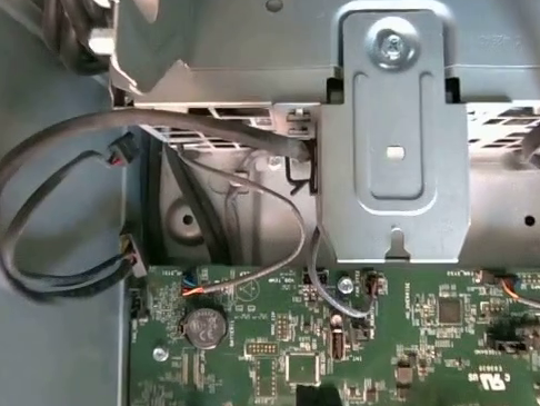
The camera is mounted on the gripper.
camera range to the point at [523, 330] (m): 0.215
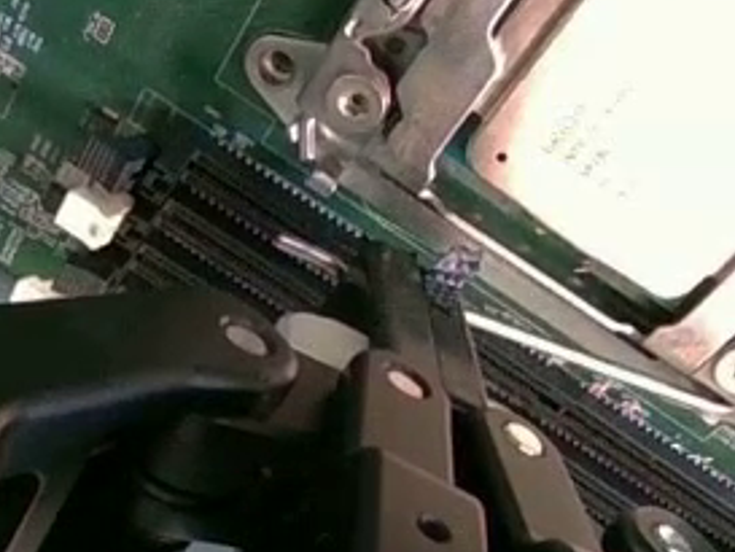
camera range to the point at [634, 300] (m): 0.162
